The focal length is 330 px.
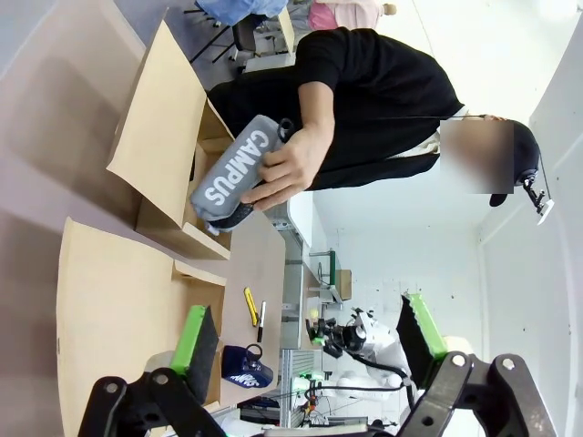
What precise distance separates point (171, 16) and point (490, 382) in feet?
7.65

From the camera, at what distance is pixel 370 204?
3.61 metres

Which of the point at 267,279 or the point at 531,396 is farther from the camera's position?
the point at 267,279

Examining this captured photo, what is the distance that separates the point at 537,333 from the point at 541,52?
2.51 meters

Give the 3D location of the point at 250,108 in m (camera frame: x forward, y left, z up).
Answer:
(0.798, 0.101, 0.289)

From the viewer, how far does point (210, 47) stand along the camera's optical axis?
7.483ft

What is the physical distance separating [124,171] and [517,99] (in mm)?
3329

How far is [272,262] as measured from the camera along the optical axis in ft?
3.73

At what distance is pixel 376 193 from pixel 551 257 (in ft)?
6.32

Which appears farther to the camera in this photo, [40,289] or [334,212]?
[334,212]

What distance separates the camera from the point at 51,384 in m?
0.28

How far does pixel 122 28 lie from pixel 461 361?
22.52 inches

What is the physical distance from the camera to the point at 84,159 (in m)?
0.36

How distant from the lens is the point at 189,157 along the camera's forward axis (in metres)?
0.47

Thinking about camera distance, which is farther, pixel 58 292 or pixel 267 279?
pixel 267 279

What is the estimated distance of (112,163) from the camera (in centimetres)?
27.9

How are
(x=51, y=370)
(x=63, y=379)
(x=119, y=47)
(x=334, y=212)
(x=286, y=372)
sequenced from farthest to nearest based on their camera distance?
(x=334, y=212), (x=286, y=372), (x=119, y=47), (x=51, y=370), (x=63, y=379)

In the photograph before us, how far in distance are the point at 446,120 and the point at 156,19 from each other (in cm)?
176.6

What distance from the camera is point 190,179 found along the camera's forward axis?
0.64m

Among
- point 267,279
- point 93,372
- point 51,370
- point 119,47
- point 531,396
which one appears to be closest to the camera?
point 531,396

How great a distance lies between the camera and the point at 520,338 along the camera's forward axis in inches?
101.89

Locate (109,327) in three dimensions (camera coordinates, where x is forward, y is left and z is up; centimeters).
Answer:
(28.5, 18.1, -10.4)

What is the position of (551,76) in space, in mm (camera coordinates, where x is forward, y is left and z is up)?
(2112, -2376, 1344)
